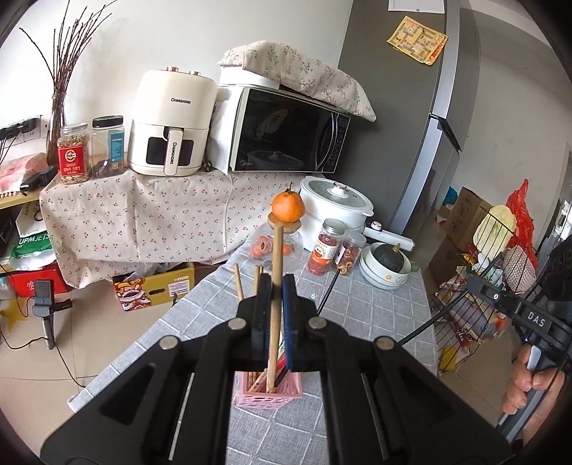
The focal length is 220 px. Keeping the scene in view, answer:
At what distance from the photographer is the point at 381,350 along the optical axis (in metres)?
0.061

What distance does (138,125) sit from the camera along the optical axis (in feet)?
1.471

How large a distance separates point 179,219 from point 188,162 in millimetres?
171

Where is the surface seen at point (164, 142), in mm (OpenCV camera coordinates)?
(-285, -210, 481)

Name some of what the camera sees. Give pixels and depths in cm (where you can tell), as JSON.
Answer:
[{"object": "wooden chopstick", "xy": [276, 272], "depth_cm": 12.6}, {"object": "pink utensil holder", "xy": [268, 398], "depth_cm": 21.7}, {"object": "wire rack", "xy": [463, 317]}, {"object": "white cooker", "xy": [334, 204], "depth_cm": 55.8}, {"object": "dark squash", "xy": [388, 259], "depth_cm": 54.3}]

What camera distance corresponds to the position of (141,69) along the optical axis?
0.511 meters

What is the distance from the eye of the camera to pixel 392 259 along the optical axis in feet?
1.774

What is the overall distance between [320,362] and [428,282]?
4.732ft

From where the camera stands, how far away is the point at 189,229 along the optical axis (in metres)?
0.644

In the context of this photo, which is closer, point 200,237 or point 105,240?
point 105,240

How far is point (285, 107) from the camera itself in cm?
57.2

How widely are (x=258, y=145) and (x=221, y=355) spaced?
23.74 inches

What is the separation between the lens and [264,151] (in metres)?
0.622

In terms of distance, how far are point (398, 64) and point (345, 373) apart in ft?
3.513

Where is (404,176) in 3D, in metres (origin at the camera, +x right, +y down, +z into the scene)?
(0.522, -0.200, 0.770)

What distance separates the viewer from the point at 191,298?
0.414m

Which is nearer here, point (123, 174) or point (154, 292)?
point (123, 174)

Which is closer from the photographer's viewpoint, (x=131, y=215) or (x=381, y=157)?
(x=131, y=215)
